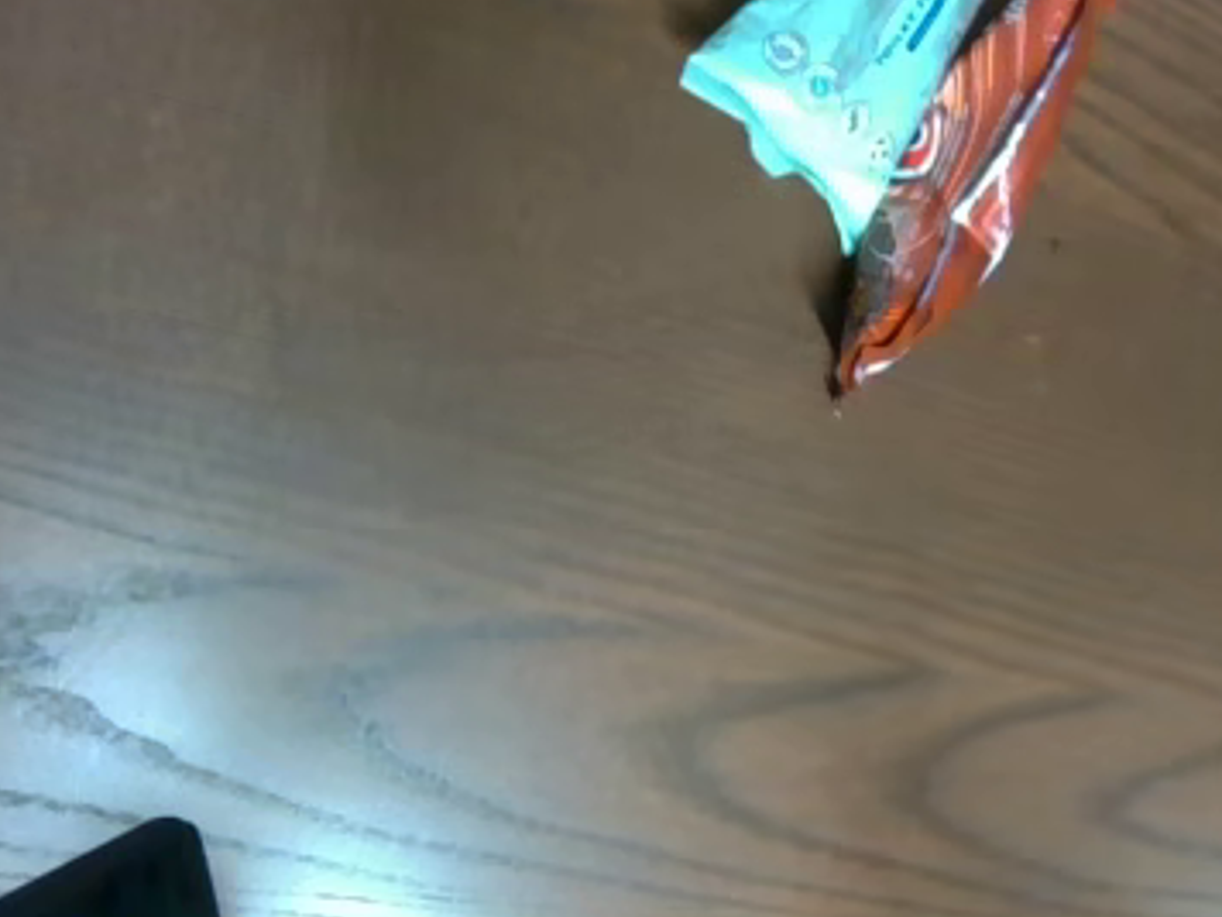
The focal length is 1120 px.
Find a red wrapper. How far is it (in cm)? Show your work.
Location: (986, 139)
Edges: (915, 142), (1025, 197)
Size in the image = √((1025 - 915)² + (197 - 142)²) = 123 px
Real size ≈ 4.2 cm
Depth = focal length × real size / size in the image = 1120 × 4.2 / 123 = 38.2 cm
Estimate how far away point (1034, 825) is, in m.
0.444
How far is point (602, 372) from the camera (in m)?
0.360
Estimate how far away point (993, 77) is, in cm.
36.7
